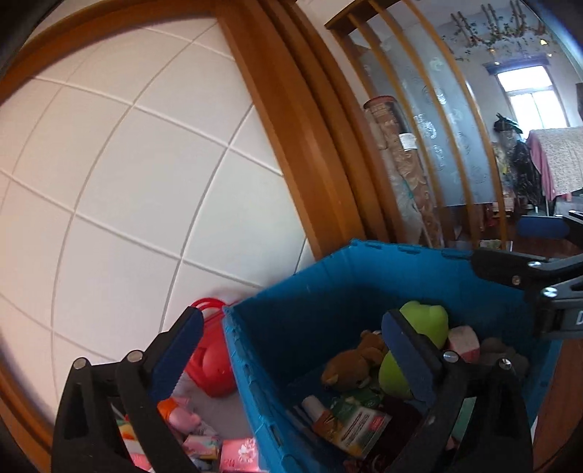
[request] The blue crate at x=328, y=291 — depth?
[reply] 23.4 in
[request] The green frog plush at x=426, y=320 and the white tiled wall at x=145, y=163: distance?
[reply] 33.6 in
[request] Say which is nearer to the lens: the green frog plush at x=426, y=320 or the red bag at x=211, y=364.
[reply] the green frog plush
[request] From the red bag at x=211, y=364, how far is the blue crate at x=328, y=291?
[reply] 15.3 in
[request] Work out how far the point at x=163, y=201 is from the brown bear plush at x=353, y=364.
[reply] 27.6 in
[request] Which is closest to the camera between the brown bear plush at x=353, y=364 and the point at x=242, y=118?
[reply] the brown bear plush at x=353, y=364
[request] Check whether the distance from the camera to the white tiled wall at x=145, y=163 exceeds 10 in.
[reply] yep
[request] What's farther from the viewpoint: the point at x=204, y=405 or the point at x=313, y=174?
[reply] the point at x=313, y=174
